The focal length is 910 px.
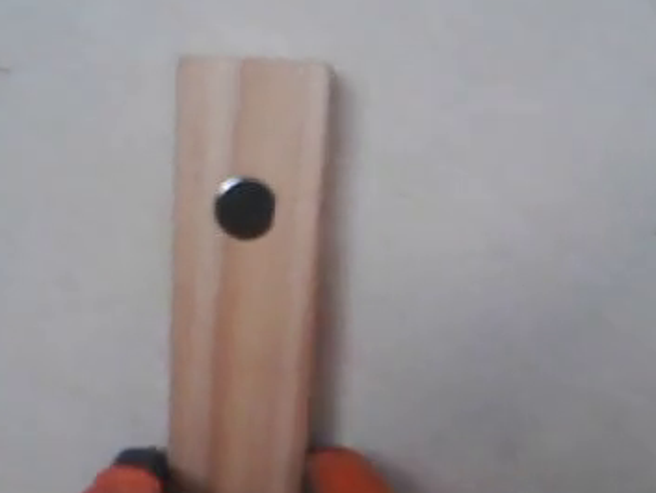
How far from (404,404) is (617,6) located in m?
0.05

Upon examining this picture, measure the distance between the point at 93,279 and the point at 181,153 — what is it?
21 mm

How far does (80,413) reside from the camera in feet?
0.36

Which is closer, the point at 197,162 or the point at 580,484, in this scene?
the point at 197,162

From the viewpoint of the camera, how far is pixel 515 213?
109 millimetres

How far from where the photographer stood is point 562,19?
104 mm

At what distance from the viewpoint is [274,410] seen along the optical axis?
0.336 feet

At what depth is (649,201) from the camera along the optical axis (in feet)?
0.36

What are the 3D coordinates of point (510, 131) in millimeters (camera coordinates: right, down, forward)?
(20, -13, 106)

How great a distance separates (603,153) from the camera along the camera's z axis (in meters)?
0.11

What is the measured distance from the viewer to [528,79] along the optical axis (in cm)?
10.5

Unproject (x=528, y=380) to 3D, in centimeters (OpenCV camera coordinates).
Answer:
(2.4, 1.6, 11.4)

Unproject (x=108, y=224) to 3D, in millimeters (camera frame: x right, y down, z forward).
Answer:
(-25, -3, 104)

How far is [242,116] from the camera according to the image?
0.10m

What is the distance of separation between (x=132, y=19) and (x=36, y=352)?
40 mm

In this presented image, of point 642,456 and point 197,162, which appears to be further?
point 642,456

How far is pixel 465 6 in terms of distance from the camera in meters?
0.10

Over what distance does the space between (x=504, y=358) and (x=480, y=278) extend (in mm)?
11

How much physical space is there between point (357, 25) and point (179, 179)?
2.6cm
